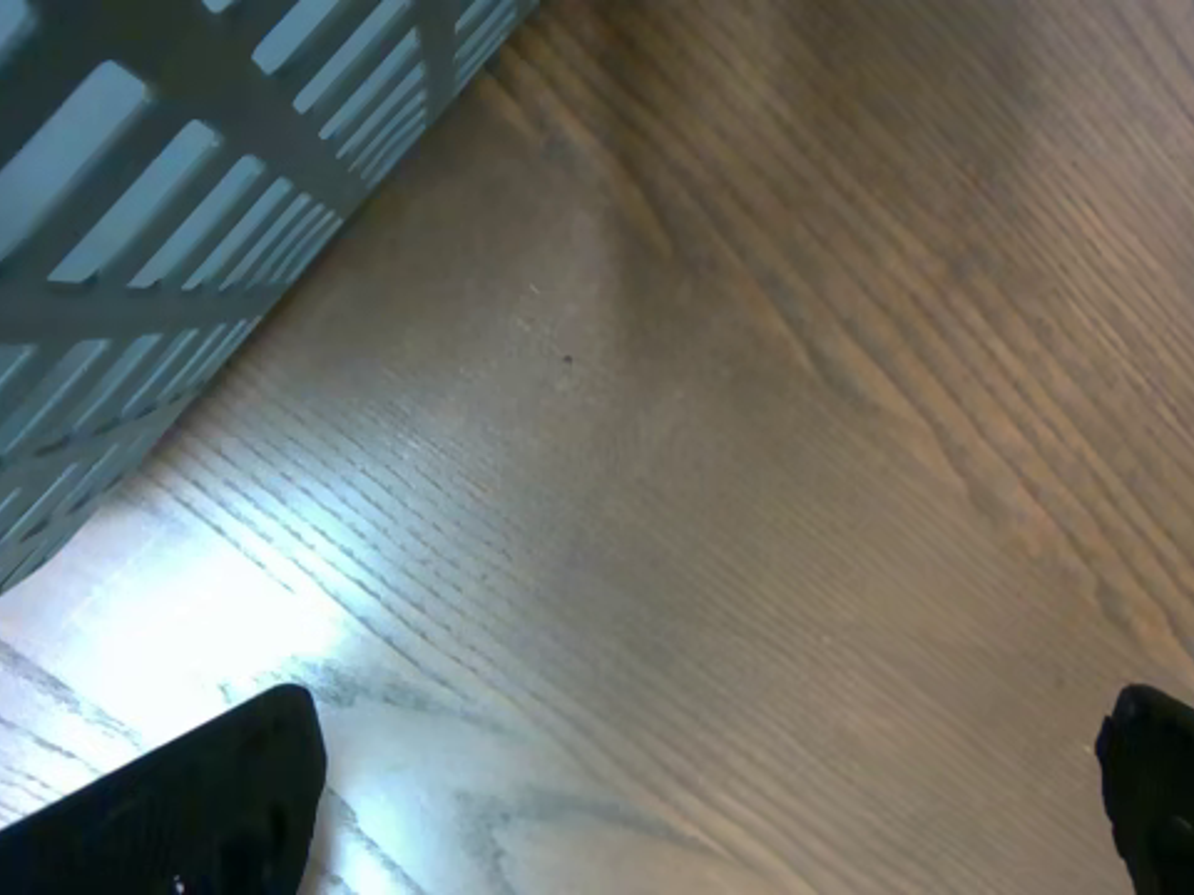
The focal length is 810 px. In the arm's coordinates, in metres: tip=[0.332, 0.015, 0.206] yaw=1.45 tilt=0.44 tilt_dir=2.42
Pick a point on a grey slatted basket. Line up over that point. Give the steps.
Grey slatted basket: pixel (155, 140)
Spot straight below the gripper: (554, 484)
Gap right in the image ≈ -0.067 m
Gap up in the image ≈ 0.073 m
Image right, in the arm's axes = (cos(yaw), sin(yaw)) = (cos(1.45), sin(1.45)) = (0.121, 0.993)
Image up, in the arm's axes = (-sin(yaw), cos(yaw)) = (-0.993, 0.121)
Move = gap right × image right + gap up × image up = -0.067 × (0.121, 0.993) + 0.073 × (-0.993, 0.121) = (-0.081, -0.058) m
Target = tip + move = (0.332, 0.015) + (-0.081, -0.058) = (0.251, -0.043) m
Length of the move = √((-0.081)² + (-0.058)²) = 0.100 m
Lined up before moving (within 0.02 m)? 0.100 ≥ 0.02, so no
